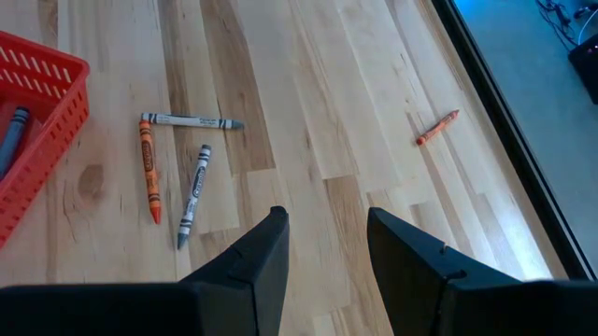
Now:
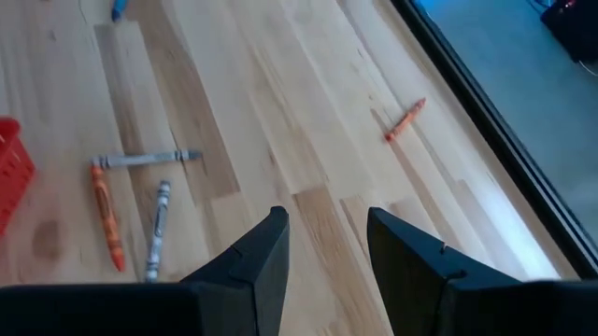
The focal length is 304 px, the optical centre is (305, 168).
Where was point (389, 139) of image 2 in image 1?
[419, 143]
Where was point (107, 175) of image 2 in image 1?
[154, 130]
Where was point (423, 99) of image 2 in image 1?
[457, 111]
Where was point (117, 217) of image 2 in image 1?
[158, 171]
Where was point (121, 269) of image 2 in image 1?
[157, 221]
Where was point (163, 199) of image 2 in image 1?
[203, 162]
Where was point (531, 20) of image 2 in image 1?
[558, 55]
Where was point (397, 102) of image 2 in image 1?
[432, 109]
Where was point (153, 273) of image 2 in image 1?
[186, 230]
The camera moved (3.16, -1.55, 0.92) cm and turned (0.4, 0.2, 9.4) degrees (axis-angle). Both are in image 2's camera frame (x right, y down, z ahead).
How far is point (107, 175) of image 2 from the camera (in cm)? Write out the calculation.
In image 1: (154, 130)
Lens distortion: small
Without the rotation = (154, 130) rotated by (-0.4, -0.2, -9.4) degrees = (149, 157)
Parallax in x = 149 − 107 = 42 px
Pixels from centre = 149 − 305 = -156 px
Depth = (focal length × move right − pixels from centre × move ahead) ÷ parallax = (304 × 3.16 − (-156) × 0.92) ÷ 42 = (960.64 − (-143.52)) ÷ 42 = 1104.16 ÷ 42 = 26.3 cm
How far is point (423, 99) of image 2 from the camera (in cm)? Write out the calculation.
In image 1: (457, 111)
Lens distortion: small
Without the rotation = (457, 111) rotated by (-0.4, -0.2, -9.4) degrees = (444, 89)
Parallax in x = 444 − 423 = 21 px
Pixels from centre = 444 − 305 = 139 px
Depth = (focal length × move right − pixels from centre × move ahead) ÷ parallax = (304 × 3.16 − 139 × 0.92) ÷ 21 = (960.64 − 127.88) ÷ 21 = 832.76 ÷ 21 = 39.7 cm
